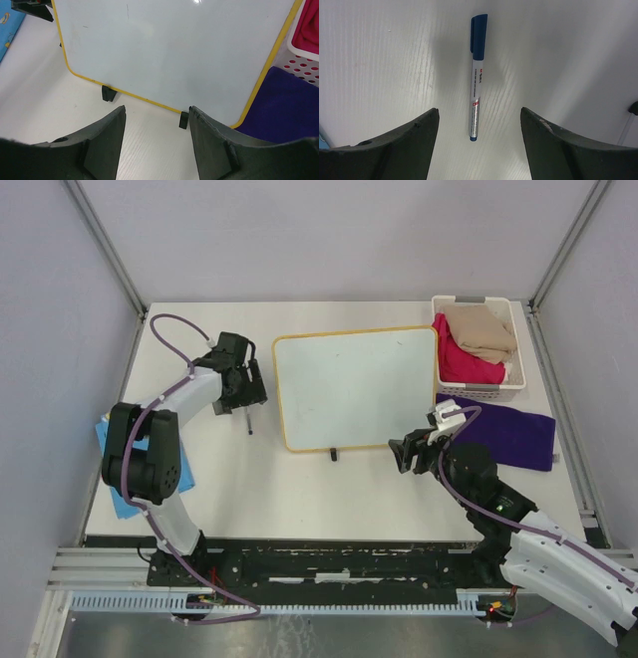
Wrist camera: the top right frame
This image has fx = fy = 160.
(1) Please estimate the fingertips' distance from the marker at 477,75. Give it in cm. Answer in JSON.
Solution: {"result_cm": 3.7}
